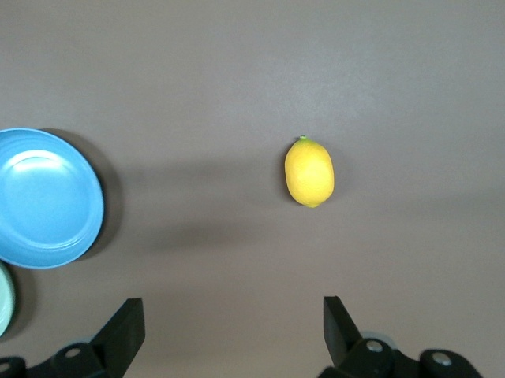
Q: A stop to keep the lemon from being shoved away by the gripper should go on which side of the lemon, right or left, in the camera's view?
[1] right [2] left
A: 1
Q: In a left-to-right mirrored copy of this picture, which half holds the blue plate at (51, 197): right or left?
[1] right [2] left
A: 1
